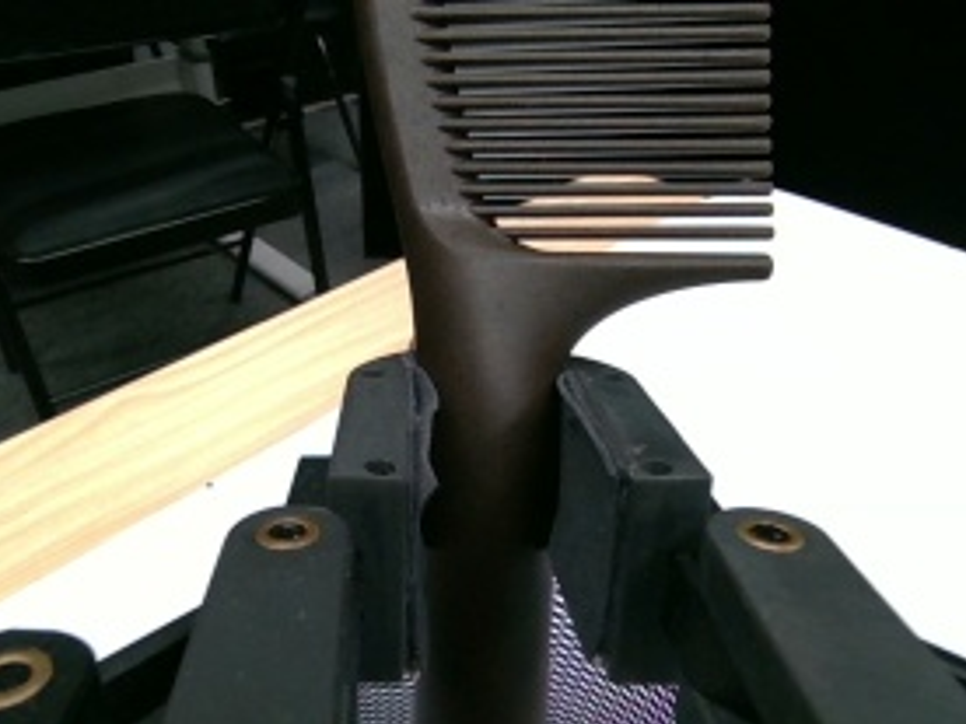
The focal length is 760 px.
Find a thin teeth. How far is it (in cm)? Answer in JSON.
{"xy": [589, 92], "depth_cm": 10.0}
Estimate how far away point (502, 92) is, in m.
0.10
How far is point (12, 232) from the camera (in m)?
0.89
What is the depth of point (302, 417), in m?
0.34
